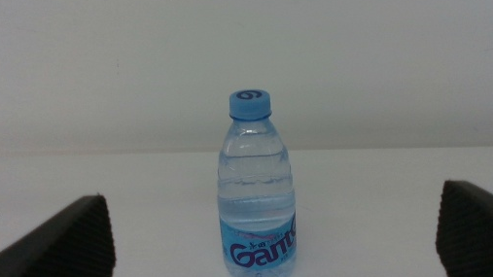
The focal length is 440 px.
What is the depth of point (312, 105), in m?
0.644
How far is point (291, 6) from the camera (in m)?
0.585
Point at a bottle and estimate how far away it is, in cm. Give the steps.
Location: (256, 190)
Opposite edges: (218, 189), (292, 186)
Size in pixels = √((292 - 218)² + (189 - 186)²) = 74 px
Actual size ≈ 5.8 cm
Distance = focal length × actual size / size in pixels = 440 × 5.8 / 74 = 34.5 cm
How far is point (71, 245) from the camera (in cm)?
10.0
